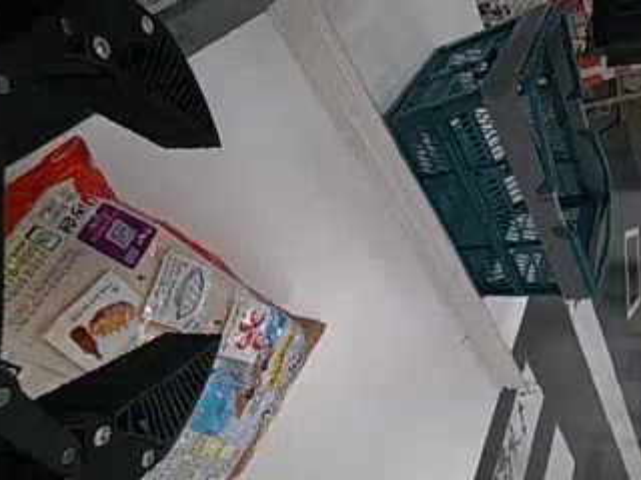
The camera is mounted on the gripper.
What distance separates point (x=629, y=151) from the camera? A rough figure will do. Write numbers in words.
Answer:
Two hundred twenty-five inches.
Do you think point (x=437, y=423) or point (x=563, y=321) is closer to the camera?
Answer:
Point (x=437, y=423).
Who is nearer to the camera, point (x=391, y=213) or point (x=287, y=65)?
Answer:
Point (x=287, y=65).
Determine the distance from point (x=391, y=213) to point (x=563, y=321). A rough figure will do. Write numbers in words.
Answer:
One hundred twenty-nine inches.
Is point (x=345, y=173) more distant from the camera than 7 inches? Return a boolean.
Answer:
True
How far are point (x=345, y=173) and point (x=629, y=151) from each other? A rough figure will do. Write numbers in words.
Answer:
Two hundred seventy-five inches.
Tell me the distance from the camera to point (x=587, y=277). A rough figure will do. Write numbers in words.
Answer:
Eighteen inches.
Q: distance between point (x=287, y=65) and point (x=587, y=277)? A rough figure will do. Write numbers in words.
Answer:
Sixteen inches.
